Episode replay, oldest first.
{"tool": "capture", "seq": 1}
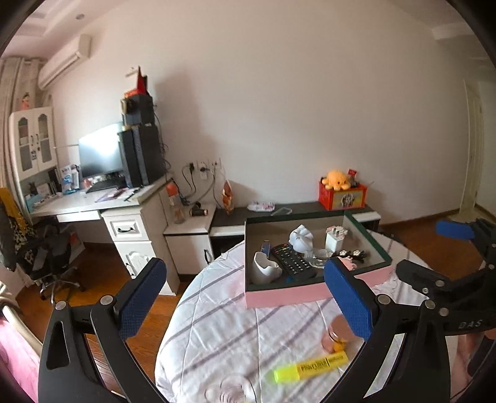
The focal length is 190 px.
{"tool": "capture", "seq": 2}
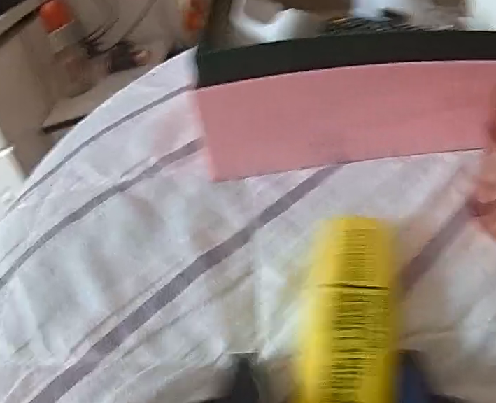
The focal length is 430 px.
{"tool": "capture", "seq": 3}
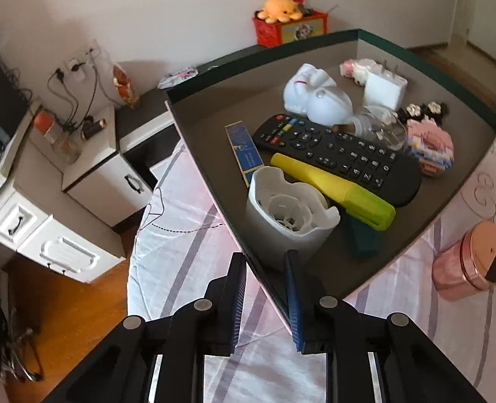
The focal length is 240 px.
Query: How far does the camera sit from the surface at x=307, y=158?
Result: approximately 6.8 inches
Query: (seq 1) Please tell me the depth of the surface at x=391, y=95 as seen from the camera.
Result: approximately 42.7 inches
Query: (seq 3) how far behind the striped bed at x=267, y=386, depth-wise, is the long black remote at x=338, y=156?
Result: approximately 1.8 inches
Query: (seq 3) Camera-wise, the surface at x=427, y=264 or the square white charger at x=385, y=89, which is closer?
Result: the surface at x=427, y=264
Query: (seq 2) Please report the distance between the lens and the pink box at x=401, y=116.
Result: approximately 6.8 inches
